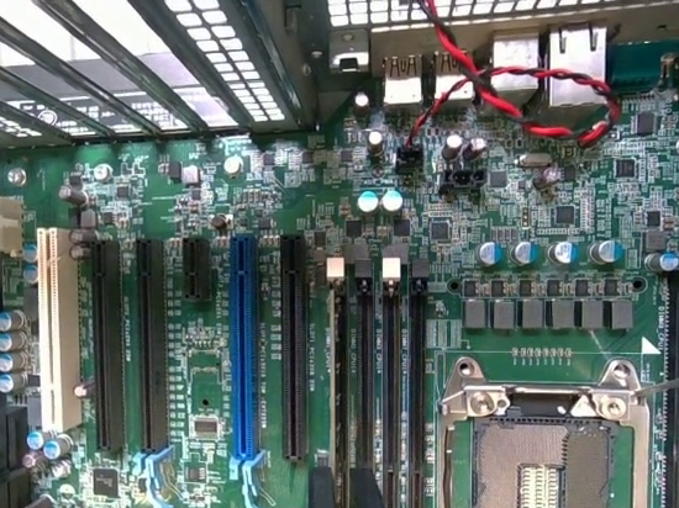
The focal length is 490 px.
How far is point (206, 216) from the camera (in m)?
0.207
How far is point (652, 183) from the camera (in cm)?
18.0
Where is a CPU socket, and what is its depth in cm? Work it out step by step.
Pixel: (546, 475)
Endpoints: (437, 467), (648, 471)
Size in pixels = sqrt((648 - 437)^2 + (471 - 467)^2) = 211 px
Actual size ≈ 7.9 cm
Distance from the camera = focal length * actual size / size in pixels = 490 * 7.9 / 211 = 18.3 cm
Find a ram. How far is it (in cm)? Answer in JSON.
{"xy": [338, 370], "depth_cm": 19.8}
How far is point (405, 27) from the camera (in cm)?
15.6
